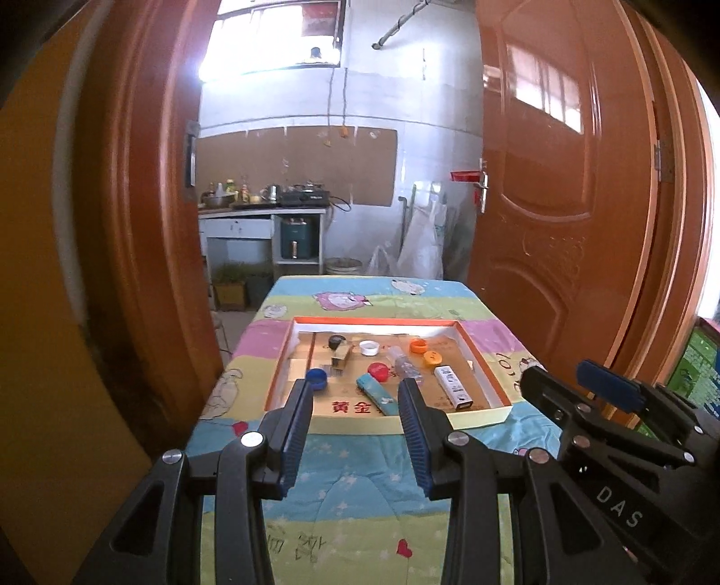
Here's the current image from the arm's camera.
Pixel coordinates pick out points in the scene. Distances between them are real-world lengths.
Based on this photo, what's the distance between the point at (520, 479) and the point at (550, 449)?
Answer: Roughly 0.304 m in a straight line.
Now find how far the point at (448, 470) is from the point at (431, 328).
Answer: 0.439 m
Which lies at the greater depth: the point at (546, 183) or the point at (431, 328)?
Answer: The point at (546, 183) is farther.
